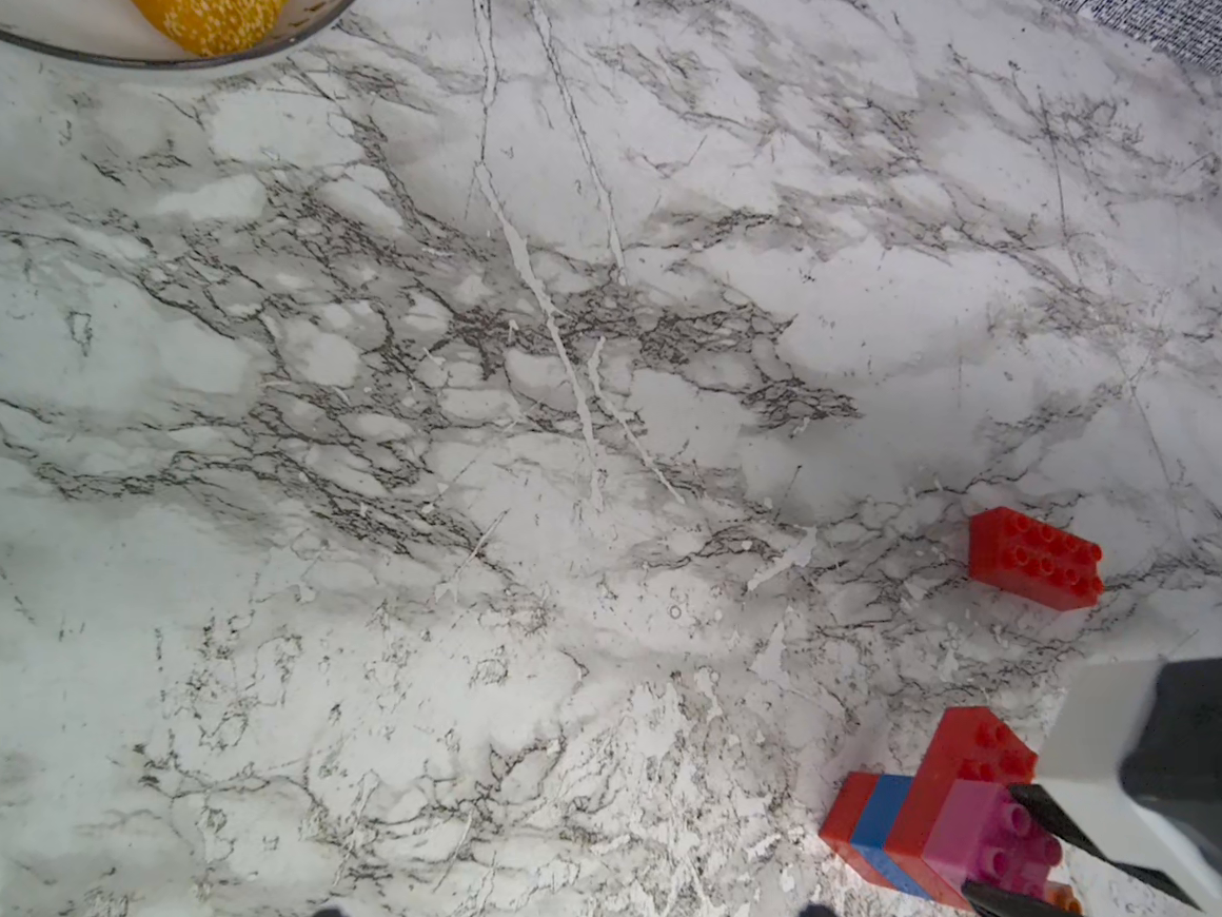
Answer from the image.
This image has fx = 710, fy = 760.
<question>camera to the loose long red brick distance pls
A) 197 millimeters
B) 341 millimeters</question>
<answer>B</answer>
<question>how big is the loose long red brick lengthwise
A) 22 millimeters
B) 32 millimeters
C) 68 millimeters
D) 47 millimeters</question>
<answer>C</answer>
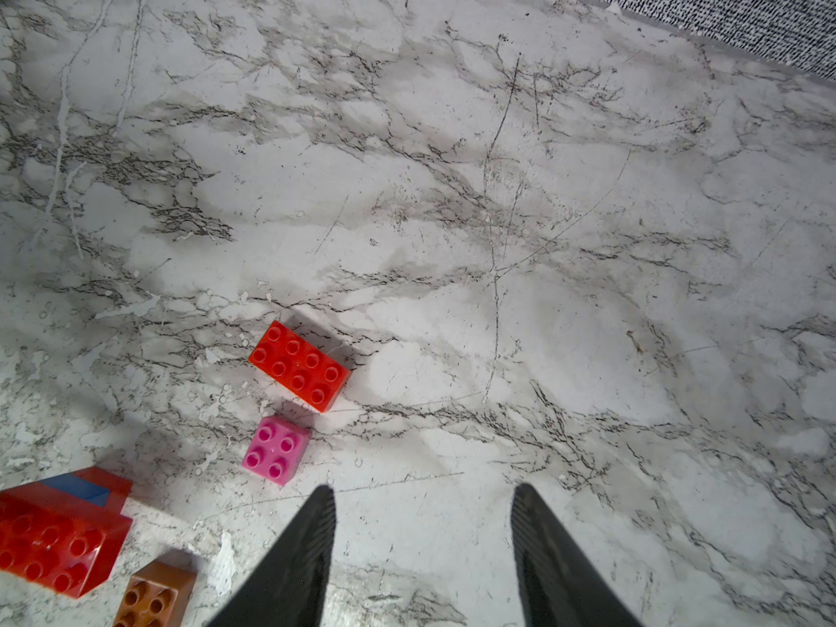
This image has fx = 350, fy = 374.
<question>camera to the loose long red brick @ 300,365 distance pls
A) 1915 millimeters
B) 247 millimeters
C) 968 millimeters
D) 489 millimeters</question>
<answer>B</answer>
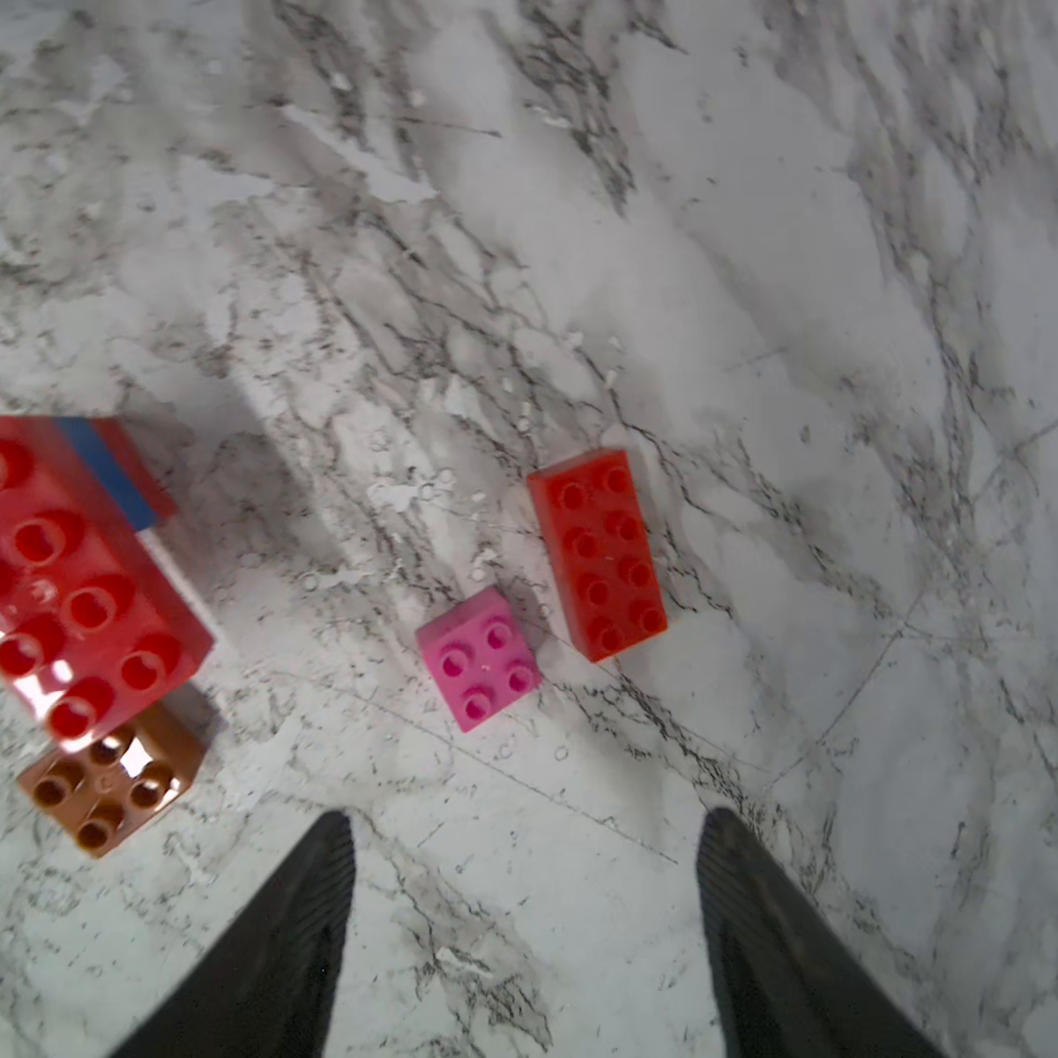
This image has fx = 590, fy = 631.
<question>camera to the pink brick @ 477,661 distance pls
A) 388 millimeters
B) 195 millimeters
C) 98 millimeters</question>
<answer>B</answer>
